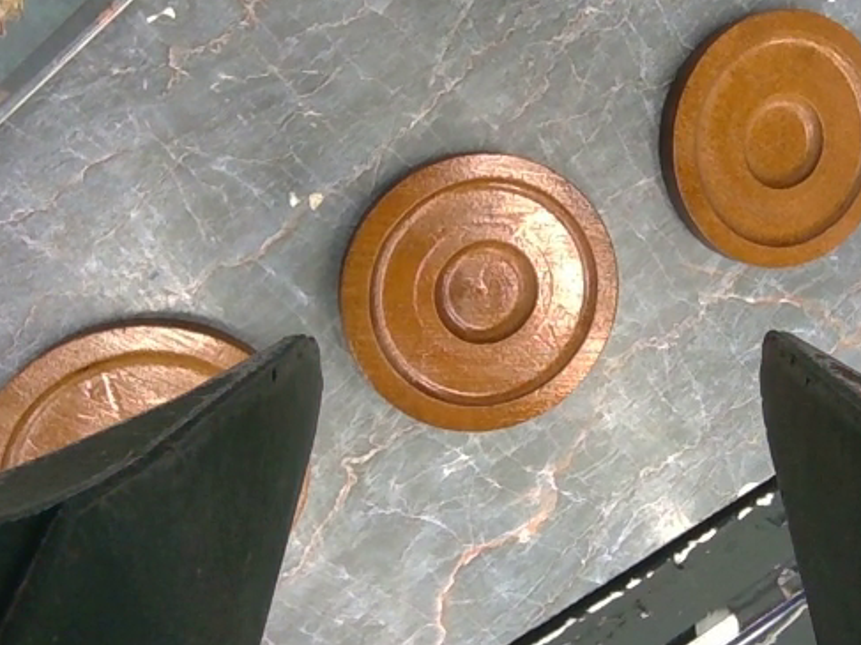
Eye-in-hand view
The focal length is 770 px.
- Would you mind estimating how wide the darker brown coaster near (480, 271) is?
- Close to 108 mm.
